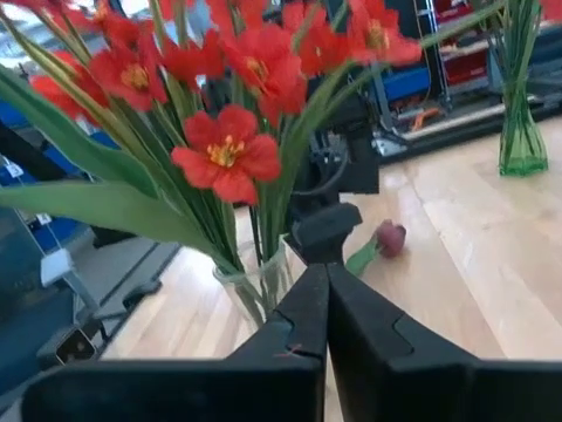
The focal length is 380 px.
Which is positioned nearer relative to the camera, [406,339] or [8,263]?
[406,339]

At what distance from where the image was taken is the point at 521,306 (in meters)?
0.30

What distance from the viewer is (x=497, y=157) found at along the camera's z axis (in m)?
0.58

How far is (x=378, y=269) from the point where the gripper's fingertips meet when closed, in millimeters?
331

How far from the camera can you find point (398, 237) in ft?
1.41

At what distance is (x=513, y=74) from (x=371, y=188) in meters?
0.27

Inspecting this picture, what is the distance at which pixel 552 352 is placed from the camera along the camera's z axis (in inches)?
10.10

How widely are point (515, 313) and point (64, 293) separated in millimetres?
1672

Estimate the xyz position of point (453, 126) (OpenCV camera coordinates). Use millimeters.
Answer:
(352, -173, 758)

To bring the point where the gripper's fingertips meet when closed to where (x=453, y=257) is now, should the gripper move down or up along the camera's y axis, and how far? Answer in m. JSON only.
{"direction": "down", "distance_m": 0.030}

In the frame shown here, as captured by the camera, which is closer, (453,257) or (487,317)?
(487,317)

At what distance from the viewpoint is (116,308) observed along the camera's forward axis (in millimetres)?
569

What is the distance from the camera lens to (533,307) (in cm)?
29.7

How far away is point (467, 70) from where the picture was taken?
3.45 metres

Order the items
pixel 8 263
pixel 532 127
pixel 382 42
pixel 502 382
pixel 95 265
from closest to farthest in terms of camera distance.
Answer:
pixel 502 382
pixel 382 42
pixel 532 127
pixel 8 263
pixel 95 265

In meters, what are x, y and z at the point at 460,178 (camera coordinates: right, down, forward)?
(0.271, -0.048, 0.560)

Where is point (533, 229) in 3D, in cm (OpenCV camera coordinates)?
(26.8, 1.9, 39.0)

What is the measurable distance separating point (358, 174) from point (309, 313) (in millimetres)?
329

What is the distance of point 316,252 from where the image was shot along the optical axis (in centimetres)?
34.2

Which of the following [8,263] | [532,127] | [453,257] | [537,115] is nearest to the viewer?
[453,257]

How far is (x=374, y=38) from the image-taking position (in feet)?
0.44

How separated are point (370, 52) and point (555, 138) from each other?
0.59 meters

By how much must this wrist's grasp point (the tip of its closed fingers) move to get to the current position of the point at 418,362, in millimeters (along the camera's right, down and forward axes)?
(7, 3, -53)

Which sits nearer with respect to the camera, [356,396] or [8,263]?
[356,396]

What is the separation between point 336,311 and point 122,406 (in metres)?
0.06

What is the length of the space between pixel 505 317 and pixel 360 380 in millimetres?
289

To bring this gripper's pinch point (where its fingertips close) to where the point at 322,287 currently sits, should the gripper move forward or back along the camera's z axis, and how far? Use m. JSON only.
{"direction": "back", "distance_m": 0.022}
